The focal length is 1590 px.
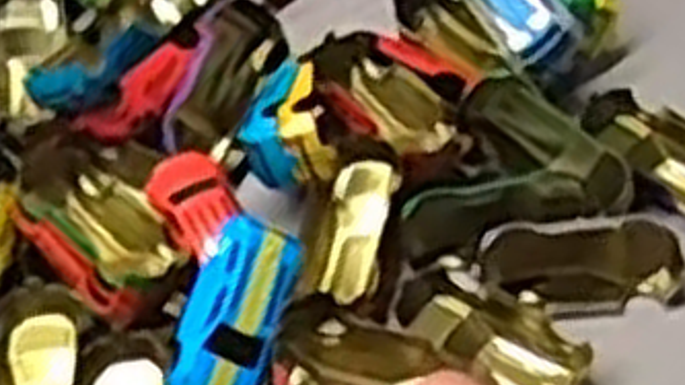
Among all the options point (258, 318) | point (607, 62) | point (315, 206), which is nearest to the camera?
point (258, 318)

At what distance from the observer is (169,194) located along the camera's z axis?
1.744ft

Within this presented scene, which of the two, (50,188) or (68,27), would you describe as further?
(68,27)

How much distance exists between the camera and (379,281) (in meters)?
0.52

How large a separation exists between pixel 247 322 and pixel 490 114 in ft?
0.41

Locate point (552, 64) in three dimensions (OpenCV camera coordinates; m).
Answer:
(0.075, -0.046, 0.570)

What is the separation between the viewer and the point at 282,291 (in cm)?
50.0

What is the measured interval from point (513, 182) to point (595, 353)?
6.4 cm

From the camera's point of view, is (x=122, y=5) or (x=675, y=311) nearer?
(x=675, y=311)

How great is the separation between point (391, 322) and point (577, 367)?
6.0cm

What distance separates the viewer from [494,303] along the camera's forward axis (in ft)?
1.67

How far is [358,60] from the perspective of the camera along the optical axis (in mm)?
586

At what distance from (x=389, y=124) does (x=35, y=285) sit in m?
0.14

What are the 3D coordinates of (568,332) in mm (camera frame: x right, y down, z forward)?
(74, 45, 513)

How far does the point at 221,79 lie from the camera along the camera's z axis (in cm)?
59.1

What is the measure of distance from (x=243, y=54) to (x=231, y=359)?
0.469 feet

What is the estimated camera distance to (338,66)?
1.868ft

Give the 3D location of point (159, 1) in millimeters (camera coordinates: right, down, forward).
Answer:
(-70, -73, 612)

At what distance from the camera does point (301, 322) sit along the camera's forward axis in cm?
48.7

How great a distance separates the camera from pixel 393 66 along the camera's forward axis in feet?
1.91

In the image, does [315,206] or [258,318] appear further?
[315,206]

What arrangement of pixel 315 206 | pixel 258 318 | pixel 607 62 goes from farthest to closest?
pixel 607 62 → pixel 315 206 → pixel 258 318
